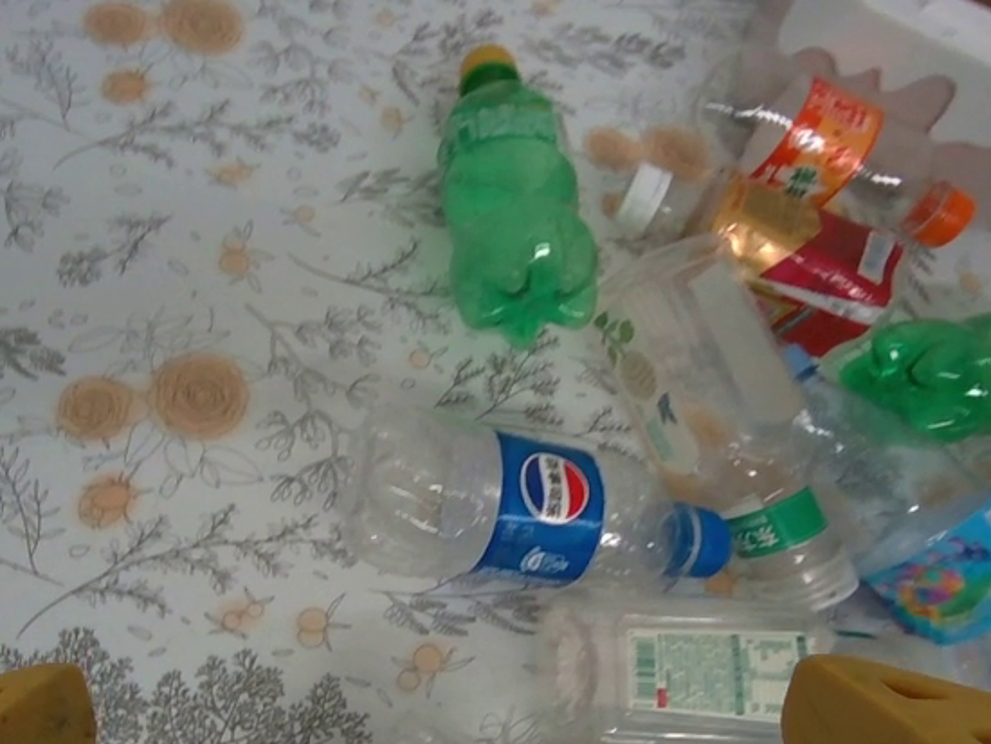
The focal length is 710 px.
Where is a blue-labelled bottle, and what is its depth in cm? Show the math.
Location: (449, 496)
Edges: (531, 578), (541, 438)
Size in the image = sqrt((541 - 531)**2 + (578 - 438)**2) = 140 px
Actual size ~ 5.1 cm
Depth = focal length * actual size / size in the image = 710 * 5.1 / 140 = 25.9 cm
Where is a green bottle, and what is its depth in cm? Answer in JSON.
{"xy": [525, 260], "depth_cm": 27.6}
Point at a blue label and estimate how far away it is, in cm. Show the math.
Location: (548, 530)
Edges: (534, 576), (555, 445)
Size in the image = sqrt((555 - 534)**2 + (576 - 445)**2) = 133 px
Actual size ~ 4.8 cm
Depth = focal length * actual size / size in the image = 710 * 4.8 / 133 = 25.6 cm
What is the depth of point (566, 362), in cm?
34.0
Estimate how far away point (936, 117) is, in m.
0.367
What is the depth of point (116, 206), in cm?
31.6
